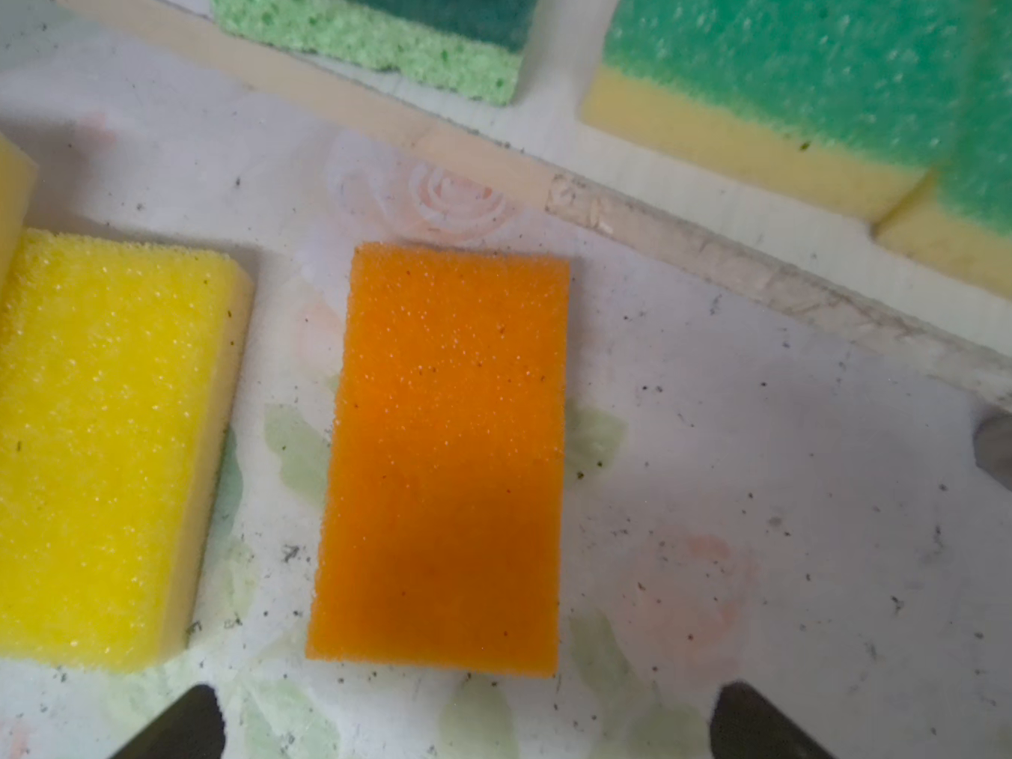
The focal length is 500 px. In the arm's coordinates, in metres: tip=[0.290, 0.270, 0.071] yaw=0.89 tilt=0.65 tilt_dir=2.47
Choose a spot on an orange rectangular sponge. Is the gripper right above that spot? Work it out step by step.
Orange rectangular sponge: at (439, 559)
Spot straight below the gripper: (463, 652)
Offset right in the image ≈ -0.007 m
Offset up in the image ≈ 0.023 m
Image right, in the arm's axes = (cos(yaw), sin(yaw)) = (cos(0.89), sin(0.89)) = (0.629, 0.777)
Image up, in the arm's axes = (-sin(yaw), cos(yaw)) = (-0.777, 0.629)
Move = offset right * image right + offset up * image up = -0.007 * (0.629, 0.777) + 0.023 * (-0.777, 0.629) = (-0.022, 0.009) m
Goal = tip + move = (0.290, 0.270) + (-0.022, 0.009) = (0.268, 0.279) m
Length of the move = sqrt((-0.022)^2 + 0.009^2) = 0.024 m
Lined up (within 0.02 m)? 0.024 >= 0.02, so no
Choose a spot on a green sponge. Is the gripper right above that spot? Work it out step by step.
Green sponge: at (424, 13)
Spot straight below the gripper: (463, 652)
Offset right in the image ≈ -0.008 m
Offset up in the image ≈ 0.124 m
Image right, in the arm's axes = (cos(yaw), sin(yaw)) = (cos(0.89), sin(0.89)) = (0.629, 0.777)
Image up, in the arm's axes = (-sin(yaw), cos(yaw)) = (-0.777, 0.629)
Move = offset right * image right + offset up * image up = -0.008 * (0.629, 0.777) + 0.124 * (-0.777, 0.629) = (-0.101, 0.072) m
Goal = tip + move = (0.290, 0.270) + (-0.101, 0.072) = (0.189, 0.342) m
Length of the move = sqrt((-0.101)^2 + 0.072^2) = 0.124 m
Lined up (within 0.02 m)? 0.124 >= 0.02, so no
